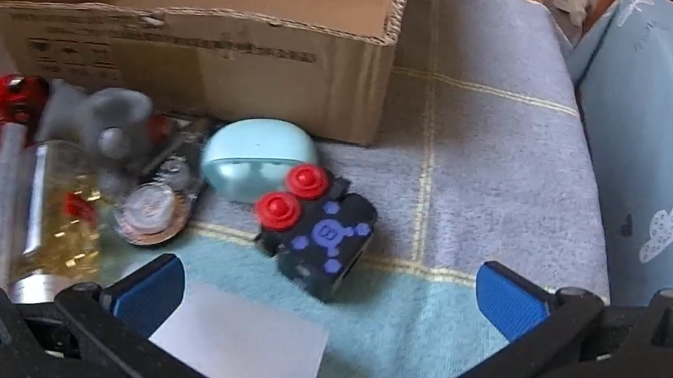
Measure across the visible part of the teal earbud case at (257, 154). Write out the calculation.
Physical size ≈ 5.6 cm
Edges: (210, 186), (298, 127)
Apparent size = √((298 − 210)² + (186 − 127)²) = 106 px
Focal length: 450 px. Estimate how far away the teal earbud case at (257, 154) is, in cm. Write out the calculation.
Distance from the camera = focal length × physical size / apparent size = 450 × 5.6 / 106 = 23.8 cm
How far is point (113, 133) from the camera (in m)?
0.21
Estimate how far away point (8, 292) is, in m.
0.15
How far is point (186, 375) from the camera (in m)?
0.06
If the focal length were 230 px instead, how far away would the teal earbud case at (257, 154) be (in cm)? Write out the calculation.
Distance from the camera = focal length × physical size / apparent size = 230 × 5.6 / 106 = 12.2 cm
